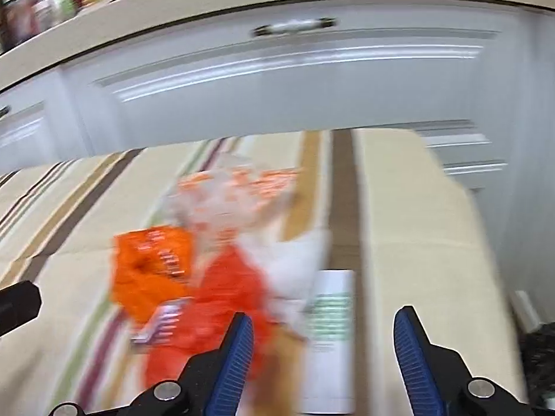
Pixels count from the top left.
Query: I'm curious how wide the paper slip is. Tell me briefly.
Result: Around 0.024 m across.
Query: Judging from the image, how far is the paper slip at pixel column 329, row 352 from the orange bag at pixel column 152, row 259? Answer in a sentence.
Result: I'd say 0.122 m.
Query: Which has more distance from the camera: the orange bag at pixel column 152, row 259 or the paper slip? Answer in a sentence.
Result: The orange bag lies farther out.
